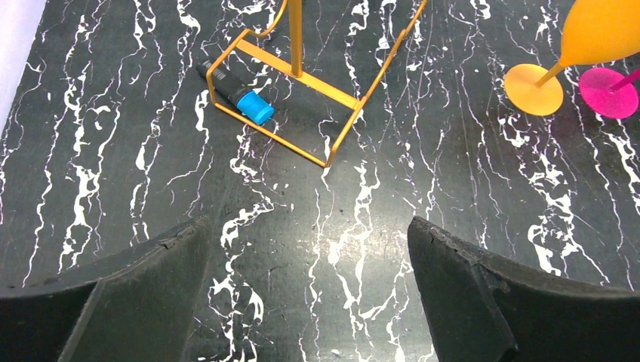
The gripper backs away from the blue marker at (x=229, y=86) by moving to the right.
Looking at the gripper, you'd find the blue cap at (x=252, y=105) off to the left in this shot.
